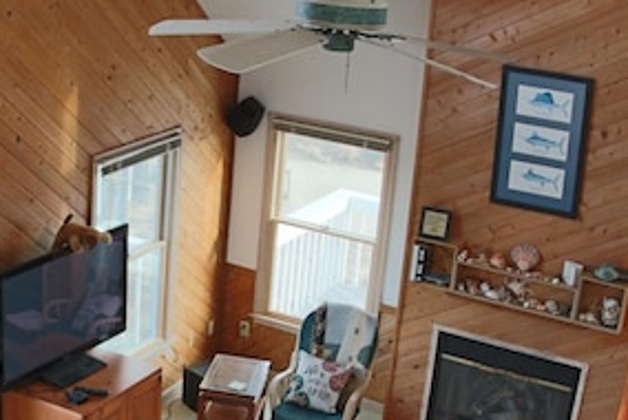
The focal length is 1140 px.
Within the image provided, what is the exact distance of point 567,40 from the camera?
6.76m

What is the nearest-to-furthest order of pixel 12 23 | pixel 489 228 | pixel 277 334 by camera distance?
pixel 12 23, pixel 489 228, pixel 277 334

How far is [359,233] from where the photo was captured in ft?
27.2

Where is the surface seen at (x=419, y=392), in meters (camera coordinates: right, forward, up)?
(0.71, 7.73, -1.23)

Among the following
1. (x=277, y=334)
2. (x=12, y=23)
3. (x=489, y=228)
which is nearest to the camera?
(x=12, y=23)

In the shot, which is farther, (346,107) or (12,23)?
(346,107)

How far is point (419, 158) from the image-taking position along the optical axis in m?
7.36

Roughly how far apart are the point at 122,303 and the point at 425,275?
1970 mm

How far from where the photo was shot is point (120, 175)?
289 inches

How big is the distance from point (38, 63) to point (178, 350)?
2.86m

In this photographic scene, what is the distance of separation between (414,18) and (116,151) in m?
2.13

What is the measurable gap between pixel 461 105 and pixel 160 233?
227 centimetres

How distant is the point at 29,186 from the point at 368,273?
2.85m

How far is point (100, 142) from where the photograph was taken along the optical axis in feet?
22.9

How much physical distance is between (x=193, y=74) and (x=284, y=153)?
103cm

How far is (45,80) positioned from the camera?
20.8ft

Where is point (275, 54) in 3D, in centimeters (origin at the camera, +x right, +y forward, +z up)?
(-14, 421, 57)

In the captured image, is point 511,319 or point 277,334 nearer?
point 511,319

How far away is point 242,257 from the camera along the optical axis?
871cm

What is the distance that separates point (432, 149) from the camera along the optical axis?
7.32 metres

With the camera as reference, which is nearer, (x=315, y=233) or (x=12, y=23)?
(x=12, y=23)

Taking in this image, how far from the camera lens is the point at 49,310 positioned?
21.1 feet

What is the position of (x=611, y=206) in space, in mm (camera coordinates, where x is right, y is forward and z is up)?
(1745, 6914, 14)
